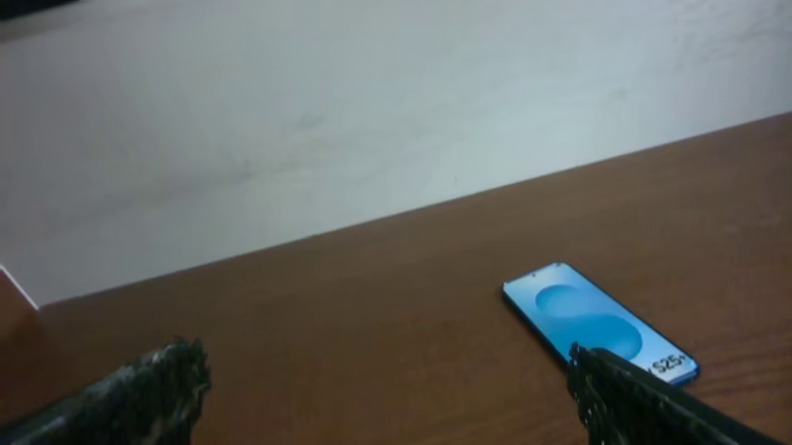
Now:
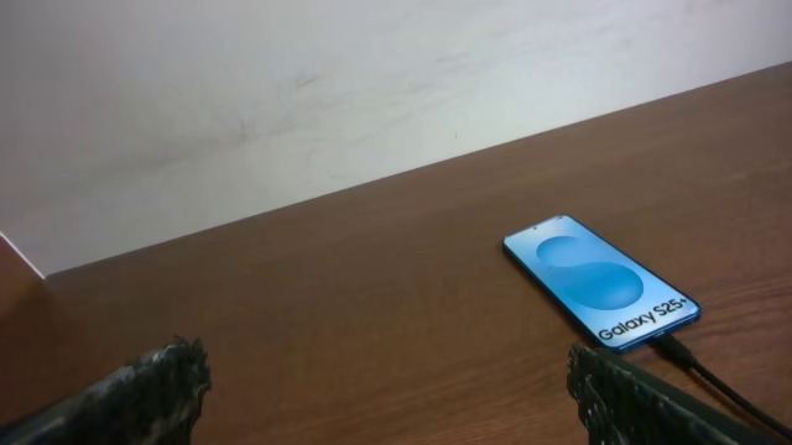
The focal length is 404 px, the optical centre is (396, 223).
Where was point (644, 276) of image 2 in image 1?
[642, 330]
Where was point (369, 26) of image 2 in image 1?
[373, 72]
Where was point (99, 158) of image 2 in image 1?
[102, 191]
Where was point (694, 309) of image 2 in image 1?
[693, 367]
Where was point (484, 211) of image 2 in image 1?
[483, 256]
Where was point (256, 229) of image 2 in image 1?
[255, 265]
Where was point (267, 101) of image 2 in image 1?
[272, 141]
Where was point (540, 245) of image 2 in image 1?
[539, 293]
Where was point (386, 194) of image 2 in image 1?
[386, 234]
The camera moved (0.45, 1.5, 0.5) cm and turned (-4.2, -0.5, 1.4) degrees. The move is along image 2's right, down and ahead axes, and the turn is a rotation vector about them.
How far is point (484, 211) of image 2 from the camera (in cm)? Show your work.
In image 1: (483, 256)
Lens distortion: small
With the camera's turn undone = (483, 256) rotated by (4.2, 0.5, -1.4) degrees = (487, 224)
Parallax in y = 224 − 211 = 13 px
Pixels from centre = 224 − 223 = 1 px
Depth = (focal length × move down − pixels from centre × move ahead) / parallax = (404 × 1.5 − 1 × 0.5) / 13 = (606 − 0.5) / 13 = 605.5 / 13 = 46.6 cm
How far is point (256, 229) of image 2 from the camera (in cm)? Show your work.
In image 1: (255, 265)
Lens distortion: small
With the camera's turn undone = (255, 265) rotated by (4.2, 0.5, -1.4) degrees = (260, 239)
Parallax in y = 239 − 229 = 10 px
Pixels from centre = 239 − 223 = 16 px
Depth = (focal length × move down − pixels from centre × move ahead) / parallax = (404 × 1.5 − 16 × 0.5) / 10 = (606 − 8) / 10 = 598 / 10 = 59.8 cm
